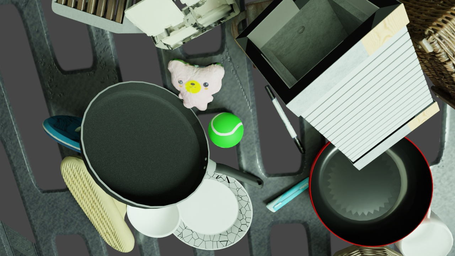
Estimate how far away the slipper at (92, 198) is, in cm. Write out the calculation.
Edges: (67, 156), (132, 249)
Actual span across the line of sight ≈ 23.3 cm
Span in pixels = √((132 − 67)² + (249 − 156)²) = 113 px
Focal length ≈ 330 px
Distance = focal length × actual span / span in pixels = 330 × 23.3 / 113 = 68.0 cm
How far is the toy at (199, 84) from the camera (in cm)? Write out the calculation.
Edges: (168, 69), (224, 69)
Actual span across the line of sight ≈ 10.2 cm
Span in pixels = 224 − 168 = 56 px
Distance = focal length × actual span / span in pixels = 330 × 10.2 / 56 = 60.1 cm
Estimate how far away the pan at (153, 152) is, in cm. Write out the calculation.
Edges: (80, 146), (209, 146)
Actual span across the line of sight ≈ 23.0 cm
Span in pixels = 209 − 80 = 129 px
Distance = focal length × actual span / span in pixels = 330 × 23.0 / 129 = 58.8 cm
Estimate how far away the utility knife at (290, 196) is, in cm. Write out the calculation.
Edges: (268, 209), (308, 182)
Actual span across the line of sight ≈ 9.6 cm
Span in pixels = √((308 − 268)² + (209 − 182)²) = 48 px
Distance = focal length × actual span / span in pixels = 330 × 9.6 / 48 = 66.0 cm
